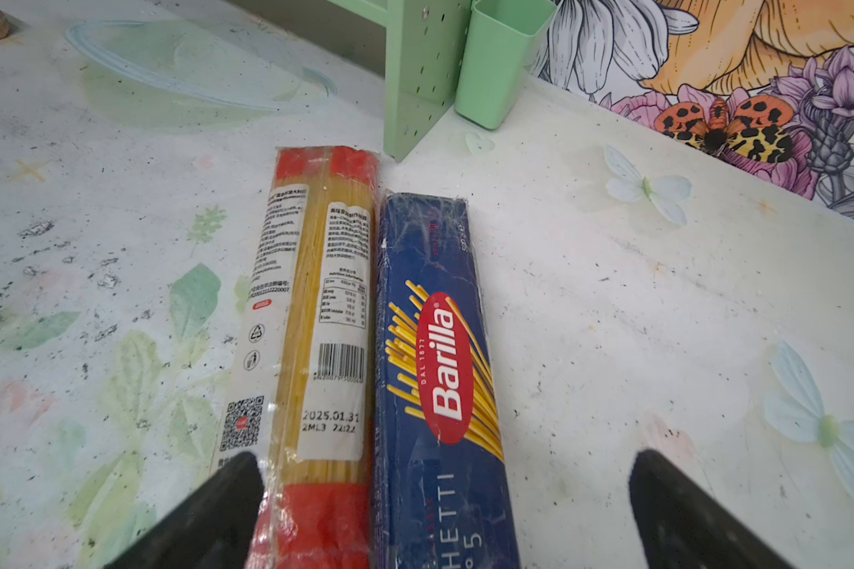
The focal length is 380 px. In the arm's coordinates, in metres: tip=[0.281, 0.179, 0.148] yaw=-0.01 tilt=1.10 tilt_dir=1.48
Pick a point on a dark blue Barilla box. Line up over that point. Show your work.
Dark blue Barilla box: pixel (437, 366)
Spot straight below the gripper: (406, 508)
Error right in the picture ≈ 0.014 m
Error up in the picture ≈ 0.063 m
Picture right, in the arm's axes = (cos(yaw), sin(yaw)) = (cos(-0.01), sin(-0.01)) = (1.000, -0.010)
Picture up, in the arm's axes = (-sin(yaw), cos(yaw)) = (0.010, 1.000)
Move = error right × picture right + error up × picture up = 0.014 × (1.000, -0.010) + 0.063 × (0.010, 1.000) = (0.015, 0.063) m
Target = tip + move = (0.281, 0.179) + (0.015, 0.063) = (0.296, 0.242) m
Length of the move = √(0.015² + 0.063²) = 0.065 m
Lined up to begin with (within 0.02 m)? 0.065 ≥ 0.02, so no
